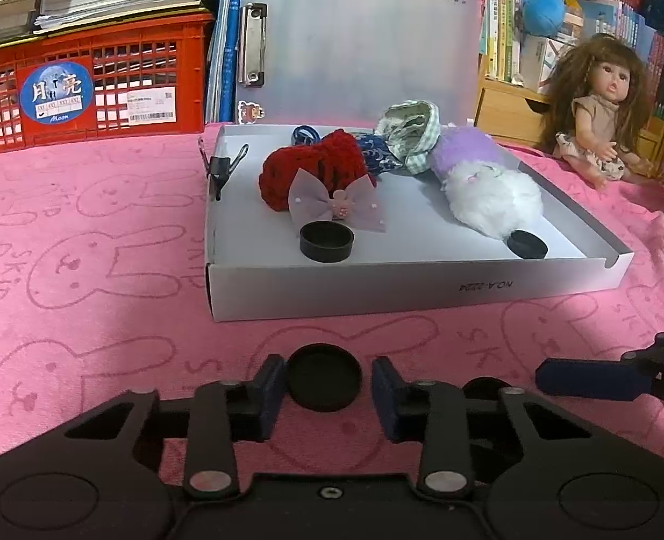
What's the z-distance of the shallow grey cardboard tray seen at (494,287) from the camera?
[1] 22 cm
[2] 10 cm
[1]
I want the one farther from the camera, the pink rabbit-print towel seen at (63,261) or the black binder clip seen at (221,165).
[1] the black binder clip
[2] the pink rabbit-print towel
[1]
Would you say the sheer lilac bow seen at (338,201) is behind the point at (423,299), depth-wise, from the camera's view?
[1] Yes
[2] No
[1]
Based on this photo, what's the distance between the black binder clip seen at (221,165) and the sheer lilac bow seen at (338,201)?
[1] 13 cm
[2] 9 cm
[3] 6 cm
[2]
